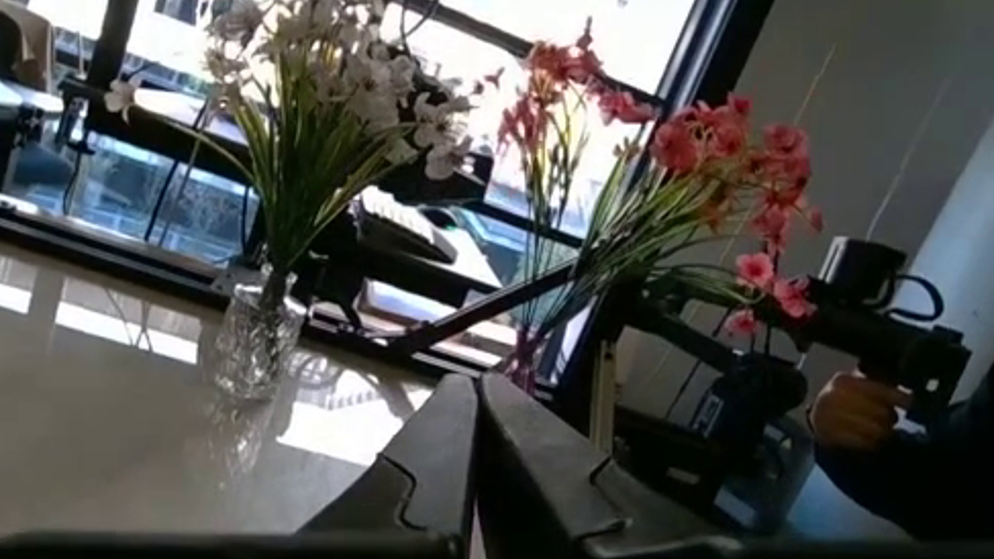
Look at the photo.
From one end to the other, the vase at x=258, y=337 is roughly 11.2 cm.
For the vase at x=258, y=337, the width is 6.3 cm.
